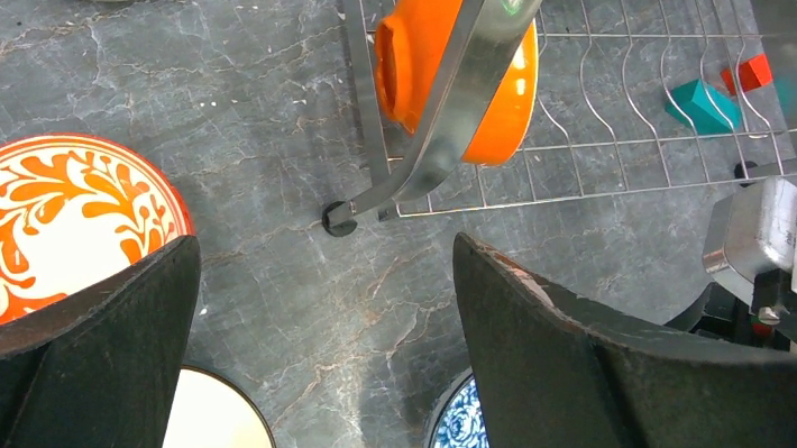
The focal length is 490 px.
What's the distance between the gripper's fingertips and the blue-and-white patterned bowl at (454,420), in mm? 198 mm
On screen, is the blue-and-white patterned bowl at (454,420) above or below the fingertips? below
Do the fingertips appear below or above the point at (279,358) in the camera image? above
